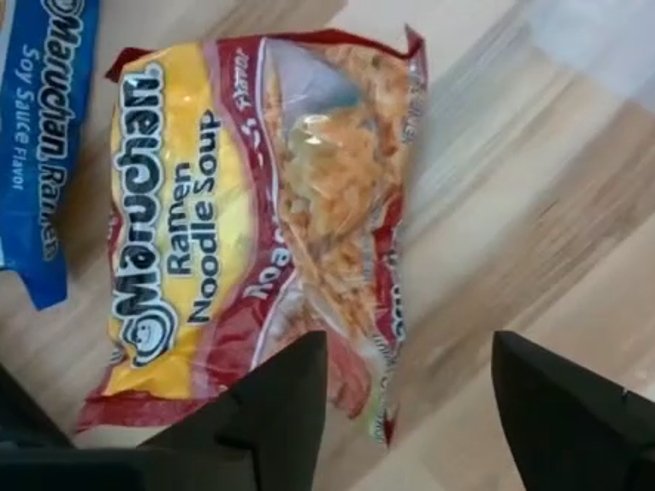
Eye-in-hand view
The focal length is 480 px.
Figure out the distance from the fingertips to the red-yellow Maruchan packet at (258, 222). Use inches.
Roughly 2.8 in.
